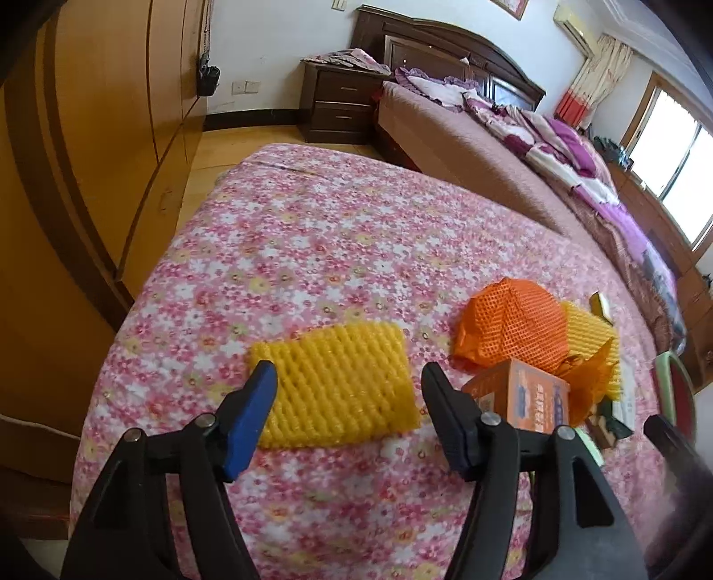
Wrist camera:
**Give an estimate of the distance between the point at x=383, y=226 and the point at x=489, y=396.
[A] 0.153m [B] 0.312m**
A

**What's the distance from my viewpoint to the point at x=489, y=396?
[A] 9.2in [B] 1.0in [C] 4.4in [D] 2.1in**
C

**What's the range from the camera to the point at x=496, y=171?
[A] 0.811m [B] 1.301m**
A

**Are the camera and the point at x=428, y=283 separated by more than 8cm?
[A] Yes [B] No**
A

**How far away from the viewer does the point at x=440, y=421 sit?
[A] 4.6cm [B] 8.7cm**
B

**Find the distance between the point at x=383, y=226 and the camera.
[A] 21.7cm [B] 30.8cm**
A

